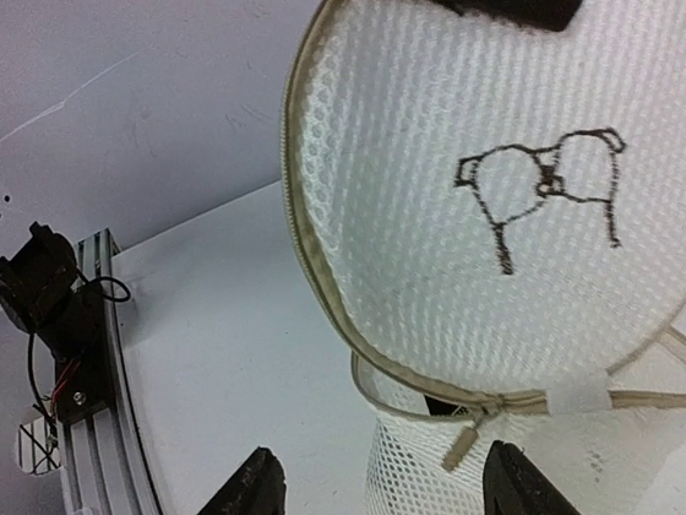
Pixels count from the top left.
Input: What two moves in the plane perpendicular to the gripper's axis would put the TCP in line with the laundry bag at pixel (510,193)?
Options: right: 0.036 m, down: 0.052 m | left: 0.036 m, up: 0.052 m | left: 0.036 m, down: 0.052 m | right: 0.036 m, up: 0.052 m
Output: right: 0.036 m, up: 0.052 m
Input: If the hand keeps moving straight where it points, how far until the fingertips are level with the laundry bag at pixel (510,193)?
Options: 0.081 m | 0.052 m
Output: 0.052 m
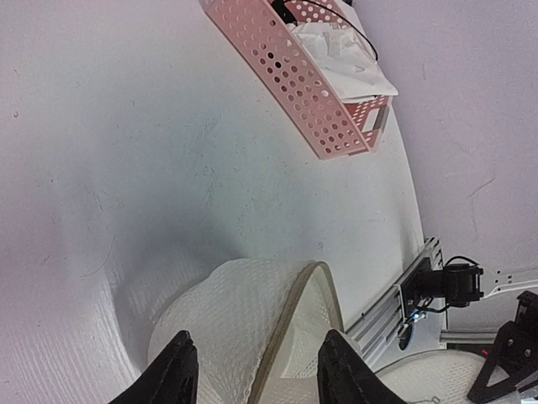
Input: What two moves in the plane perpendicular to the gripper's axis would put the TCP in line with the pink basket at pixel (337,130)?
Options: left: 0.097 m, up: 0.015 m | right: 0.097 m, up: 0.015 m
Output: right: 0.097 m, up: 0.015 m
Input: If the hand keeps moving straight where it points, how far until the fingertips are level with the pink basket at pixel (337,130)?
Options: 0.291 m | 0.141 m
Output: 0.291 m
